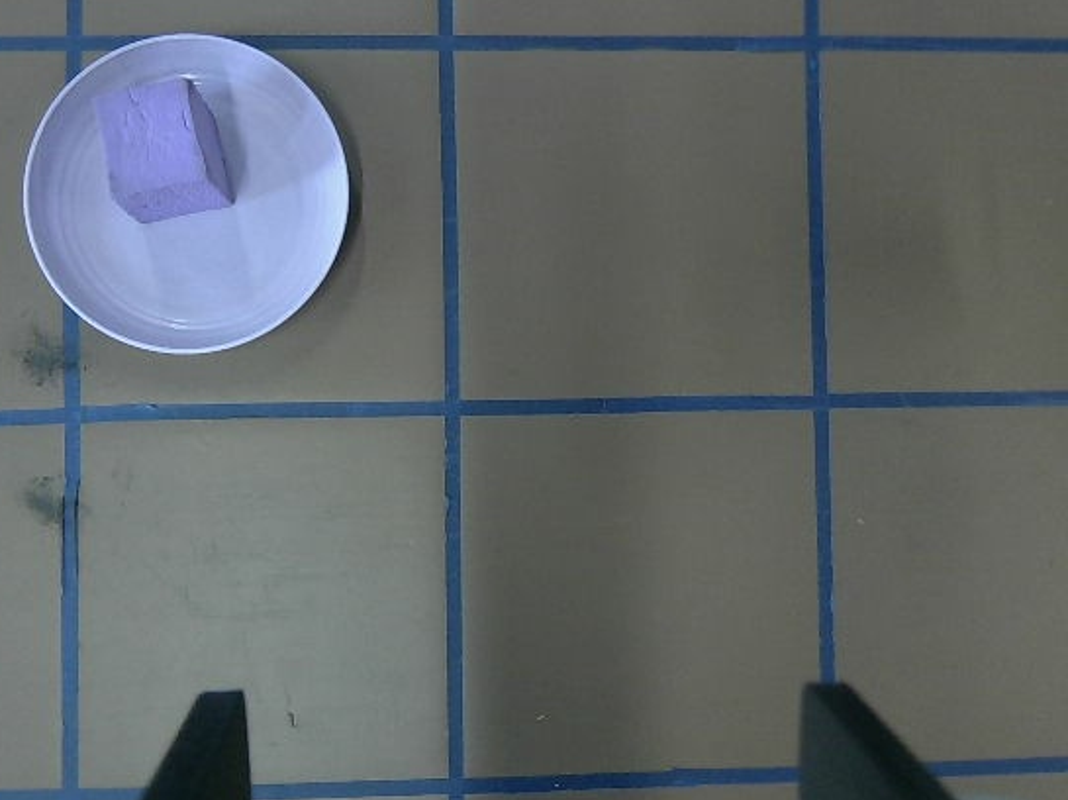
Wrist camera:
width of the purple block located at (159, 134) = 67 mm.
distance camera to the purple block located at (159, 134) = 521 mm.
